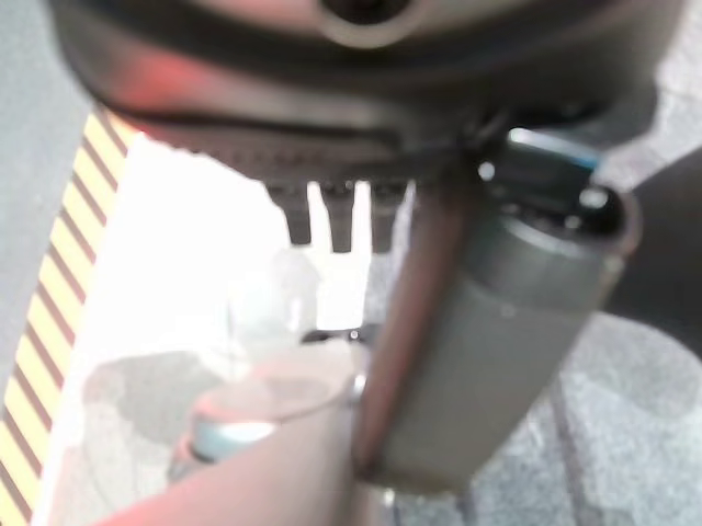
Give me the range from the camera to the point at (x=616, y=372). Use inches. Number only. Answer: 20.7
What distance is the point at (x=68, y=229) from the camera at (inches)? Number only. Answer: 19.9
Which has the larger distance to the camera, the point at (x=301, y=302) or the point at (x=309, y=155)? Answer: point at (x=301, y=302)
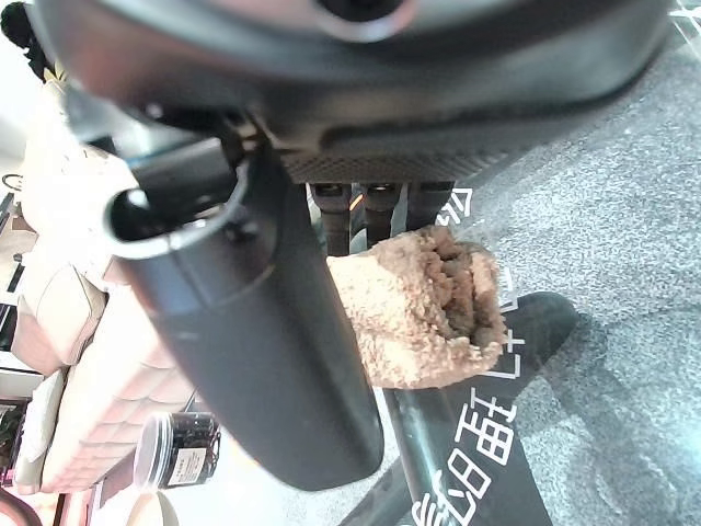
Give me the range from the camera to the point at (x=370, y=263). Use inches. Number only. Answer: 5.6
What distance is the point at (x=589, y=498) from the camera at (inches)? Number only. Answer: 15.1
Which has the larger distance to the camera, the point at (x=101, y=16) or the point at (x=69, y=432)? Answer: point at (x=69, y=432)
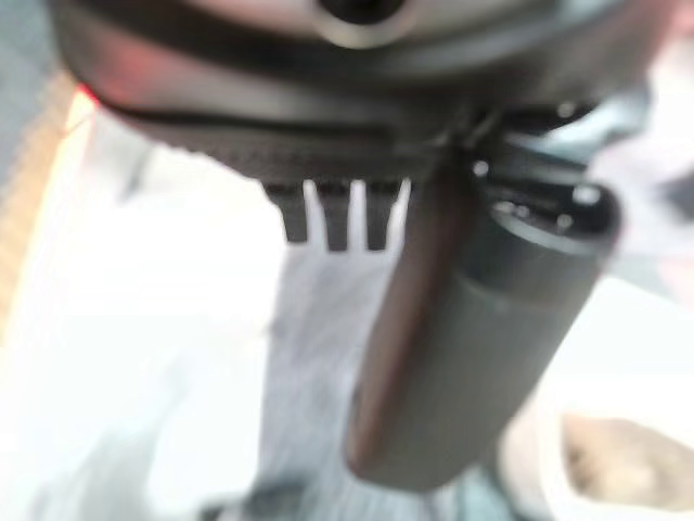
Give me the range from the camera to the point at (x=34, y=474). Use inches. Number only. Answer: 19.9
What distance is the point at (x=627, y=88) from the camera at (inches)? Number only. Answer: 1.9
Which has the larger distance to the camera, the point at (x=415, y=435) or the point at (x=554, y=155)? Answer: point at (x=415, y=435)
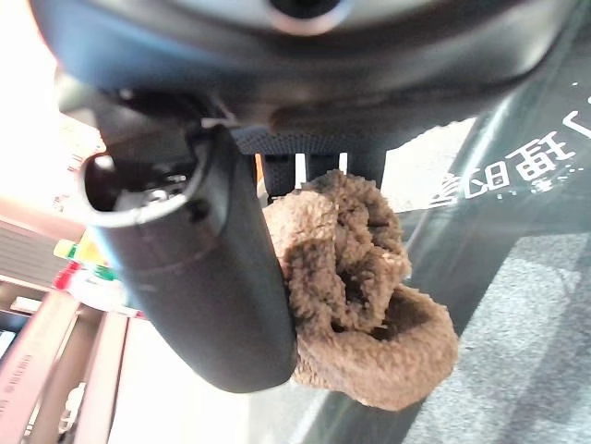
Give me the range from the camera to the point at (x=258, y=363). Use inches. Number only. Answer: 3.0
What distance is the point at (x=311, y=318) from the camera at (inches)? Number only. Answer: 2.9
